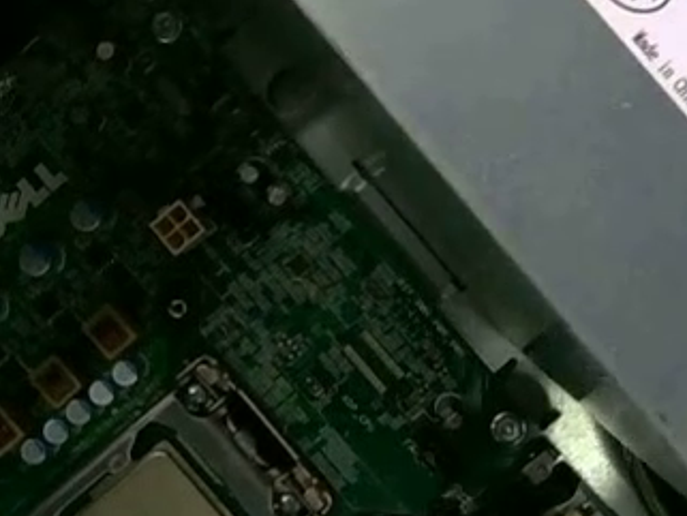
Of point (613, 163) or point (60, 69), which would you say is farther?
point (60, 69)

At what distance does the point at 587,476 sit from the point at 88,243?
14.3 cm

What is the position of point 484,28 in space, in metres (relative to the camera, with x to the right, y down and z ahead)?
(0.012, -0.020, 0.071)

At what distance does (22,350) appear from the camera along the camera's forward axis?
0.710ft

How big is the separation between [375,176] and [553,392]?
0.074m

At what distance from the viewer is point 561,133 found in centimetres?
7.1

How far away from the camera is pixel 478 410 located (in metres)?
0.216

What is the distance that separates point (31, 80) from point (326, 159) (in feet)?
0.252

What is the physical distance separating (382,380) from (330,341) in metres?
0.016

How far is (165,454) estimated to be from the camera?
212mm

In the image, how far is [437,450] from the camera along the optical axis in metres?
0.217

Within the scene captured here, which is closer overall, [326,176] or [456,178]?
[456,178]

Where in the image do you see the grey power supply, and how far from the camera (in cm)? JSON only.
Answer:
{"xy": [587, 78], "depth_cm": 7.1}

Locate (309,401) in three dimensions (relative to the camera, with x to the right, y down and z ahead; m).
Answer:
(-0.008, 0.036, 0.216)

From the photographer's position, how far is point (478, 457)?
0.711 feet

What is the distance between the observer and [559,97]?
71 mm

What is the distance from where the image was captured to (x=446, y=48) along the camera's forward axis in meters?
0.071
